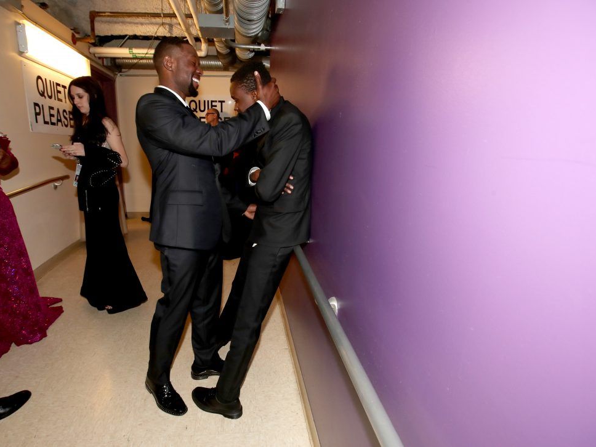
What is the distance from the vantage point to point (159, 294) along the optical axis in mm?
3433

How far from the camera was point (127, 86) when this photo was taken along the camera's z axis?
6.15m

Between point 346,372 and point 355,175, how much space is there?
714mm

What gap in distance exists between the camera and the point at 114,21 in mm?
4839

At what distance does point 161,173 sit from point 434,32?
1.43 m

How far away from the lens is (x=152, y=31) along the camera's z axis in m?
5.19

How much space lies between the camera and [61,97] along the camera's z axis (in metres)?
4.35

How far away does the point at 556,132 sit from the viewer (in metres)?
0.42

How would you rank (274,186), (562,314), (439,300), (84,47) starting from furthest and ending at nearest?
(84,47)
(274,186)
(439,300)
(562,314)

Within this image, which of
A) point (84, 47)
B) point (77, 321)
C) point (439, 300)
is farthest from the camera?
point (84, 47)

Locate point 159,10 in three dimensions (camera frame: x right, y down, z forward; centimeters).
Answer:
(-184, -283, 453)

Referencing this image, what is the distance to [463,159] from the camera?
1.95ft

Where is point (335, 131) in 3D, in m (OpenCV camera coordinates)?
(0.15, -0.36, 1.33)

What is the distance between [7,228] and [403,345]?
8.70ft

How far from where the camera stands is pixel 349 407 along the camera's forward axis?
1.23 metres

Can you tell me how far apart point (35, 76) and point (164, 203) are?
3440 mm

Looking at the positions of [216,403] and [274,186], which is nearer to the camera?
[274,186]

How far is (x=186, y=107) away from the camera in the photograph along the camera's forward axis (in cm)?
173

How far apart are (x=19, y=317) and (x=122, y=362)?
84cm

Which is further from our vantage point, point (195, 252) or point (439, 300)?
point (195, 252)

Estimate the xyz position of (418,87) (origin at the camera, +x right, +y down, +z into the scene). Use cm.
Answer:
(26, -29, 74)

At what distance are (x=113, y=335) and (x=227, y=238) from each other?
1524mm

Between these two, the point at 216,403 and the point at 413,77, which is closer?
the point at 413,77
